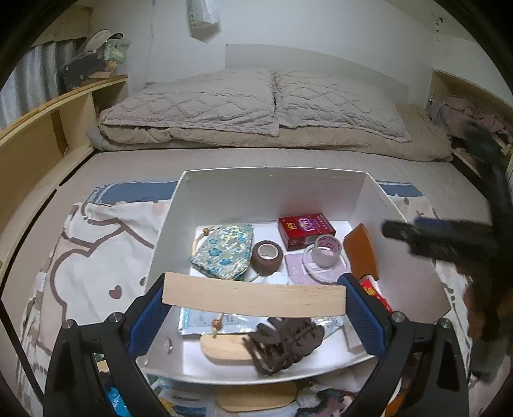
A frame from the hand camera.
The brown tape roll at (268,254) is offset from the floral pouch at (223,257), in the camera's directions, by 6.5 cm right, 0.5 cm up and 0.3 cm back.
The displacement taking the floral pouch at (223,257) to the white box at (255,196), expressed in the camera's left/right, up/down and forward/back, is 4.7 cm right, 9.2 cm up and 3.1 cm forward.
